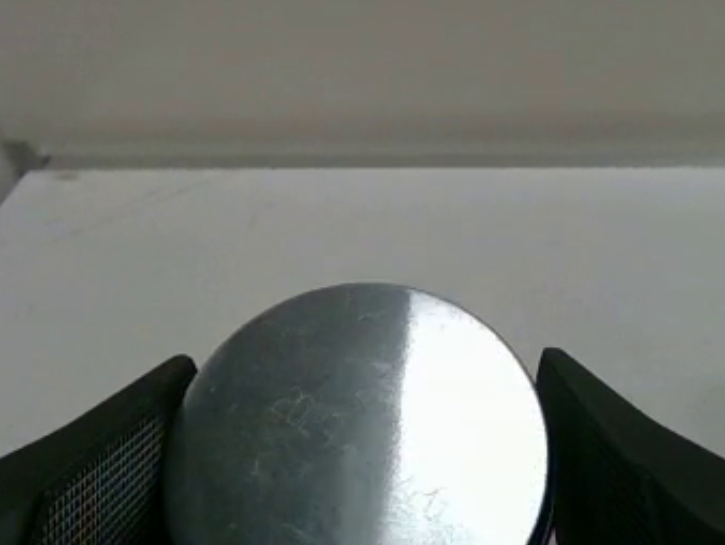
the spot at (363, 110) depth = 72.5 centimetres.
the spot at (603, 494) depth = 10.3 centimetres.
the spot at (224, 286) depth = 66.8 centimetres.
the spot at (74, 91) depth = 82.6 centimetres.
